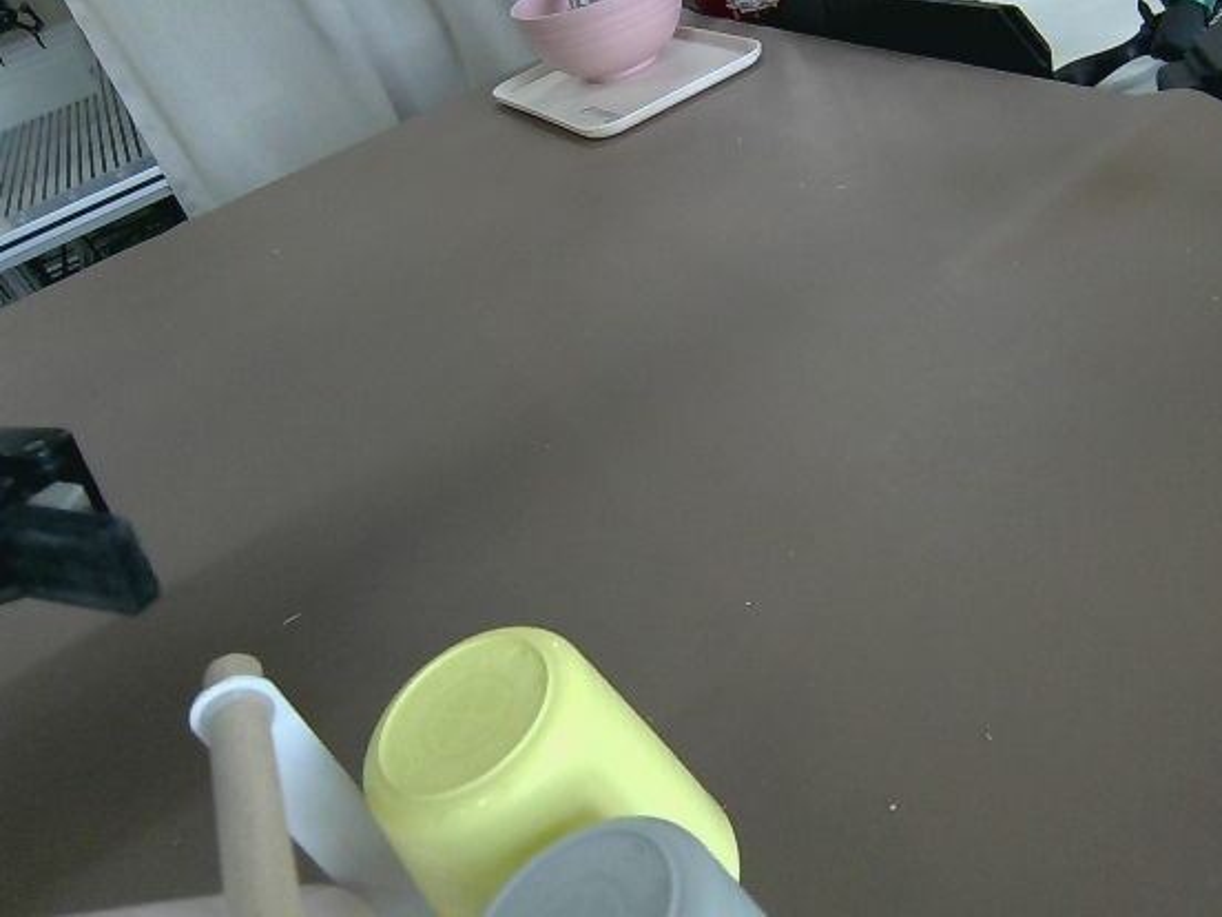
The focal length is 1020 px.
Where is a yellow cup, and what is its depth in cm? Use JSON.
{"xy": [510, 749], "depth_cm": 21.4}
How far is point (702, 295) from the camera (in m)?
0.697
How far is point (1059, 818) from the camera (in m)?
0.341
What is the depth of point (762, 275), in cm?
69.5
